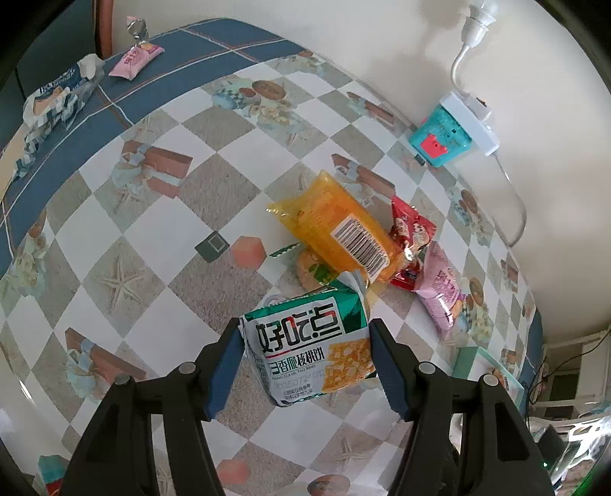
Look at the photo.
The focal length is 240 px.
**Question:** I'm trying to figure out how much farther back the green-and-white biscuit packet near (311, 352) is than the point at (406, 399). Any idea? Give it in centimetres. Roughly is fine.
**Answer:** 4

**Question:** Work out how far the checked tablecloth near (126, 243) is from the camera's viewpoint. Give it in centimetres. Roughly is fine.
**Answer:** 16

**Question:** How far does the point at (375, 359) lie from the point of view of this shot? Give it in centimetres. Roughly is fine.
**Answer:** 10

**Question:** Could you estimate how far the point at (416, 227) is from the camera? Give it in centimetres. Roughly is fine.
**Answer:** 22

**Question:** Along the viewing direction, how far away is the point at (285, 459)? Give it in centimetres. Roughly is fine.
**Answer:** 15

**Question:** Camera distance of the point at (144, 239)? Give it in centimetres. Roughly is fine.
**Answer:** 16

